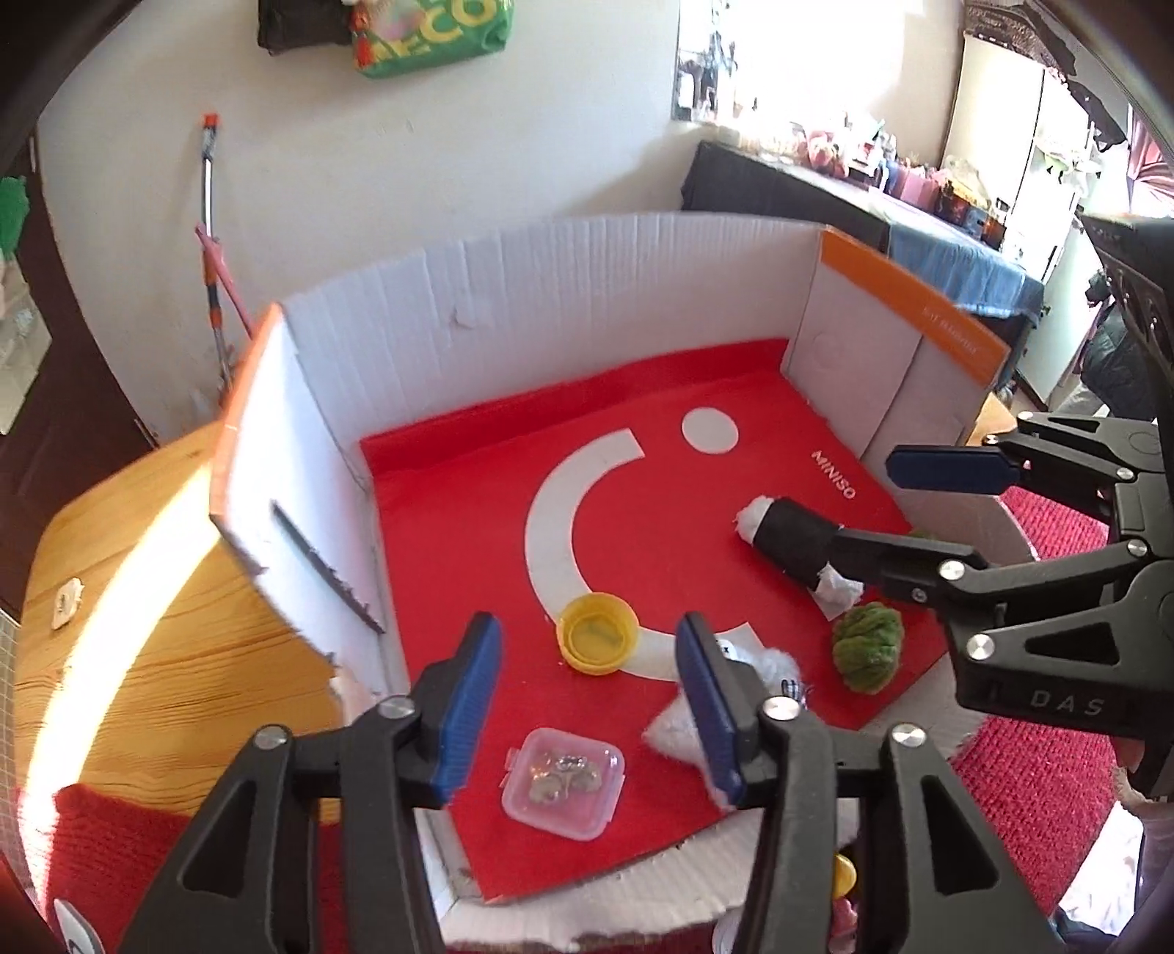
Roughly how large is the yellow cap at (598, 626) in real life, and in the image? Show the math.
Actual size: about 3.1 cm
Endpoints: (598, 592), (598, 675)
Apparent size = 675 - 592 = 83 px
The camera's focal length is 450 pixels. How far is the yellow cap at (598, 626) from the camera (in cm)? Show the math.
Distance = focal length * actual size / apparent size = 450 * 3.1 / 83 = 16.8 cm
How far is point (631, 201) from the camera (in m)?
1.04
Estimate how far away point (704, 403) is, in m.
0.25
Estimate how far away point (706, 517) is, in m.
0.21
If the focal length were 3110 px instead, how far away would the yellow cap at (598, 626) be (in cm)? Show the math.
Distance = focal length * actual size / apparent size = 3110 * 3.1 / 83 = 116.2 cm
